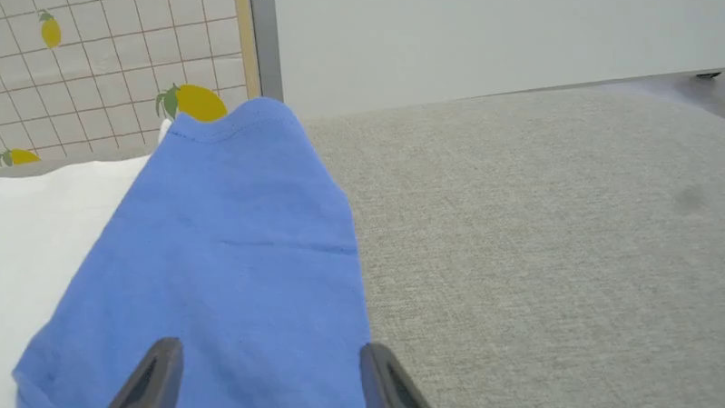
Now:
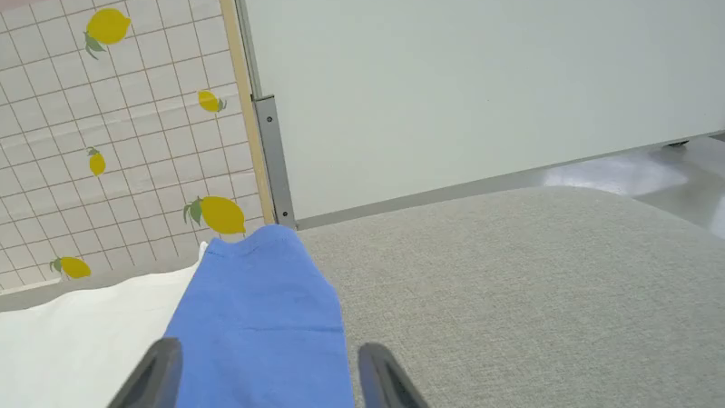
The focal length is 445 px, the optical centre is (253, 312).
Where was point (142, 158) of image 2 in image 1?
[106, 29]
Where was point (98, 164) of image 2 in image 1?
[52, 34]
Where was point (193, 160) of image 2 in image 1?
[169, 36]
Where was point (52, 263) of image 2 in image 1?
[0, 155]
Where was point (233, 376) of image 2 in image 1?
[194, 311]
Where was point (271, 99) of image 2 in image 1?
out of view
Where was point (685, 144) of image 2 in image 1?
[716, 77]
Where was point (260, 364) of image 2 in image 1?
[235, 295]
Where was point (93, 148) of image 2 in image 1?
[46, 12]
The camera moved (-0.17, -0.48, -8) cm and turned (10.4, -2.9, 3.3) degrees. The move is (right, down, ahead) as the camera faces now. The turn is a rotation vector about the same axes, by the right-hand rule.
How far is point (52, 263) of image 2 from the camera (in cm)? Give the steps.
Match in image 1: (0, 155)
Lens distortion: small
With the camera's turn undone = (0, 155) rotated by (-10.4, 2.9, -3.3) degrees = (33, 257)
Shift in x = 33 - 52 = -19 px
Pixels from centre = 33 - 253 = -220 px
Depth = (focal length * move right - pixels from centre * move ahead) / shift = (445 * (-0.17) - (-220) * (-8)) / (-19) = (-75.65 - 1760) / (-19) = -1835.65 / (-19) = 96.6 cm
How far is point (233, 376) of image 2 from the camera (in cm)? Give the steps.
Match in image 1: (194, 311)
Lens distortion: small
With the camera's turn undone = (194, 311) rotated by (-10.4, 2.9, -3.3) degrees = (218, 395)
Shift in y = 395 - 376 = 19 px
Pixels from centre = 395 - 312 = 83 px
Depth = (focal length * move down - pixels from centre * move ahead) / shift = (445 * (-0.48) - 83 * (-8)) / 19 = (-213.6 - (-664)) / 19 = 450.4 / 19 = 23.7 cm
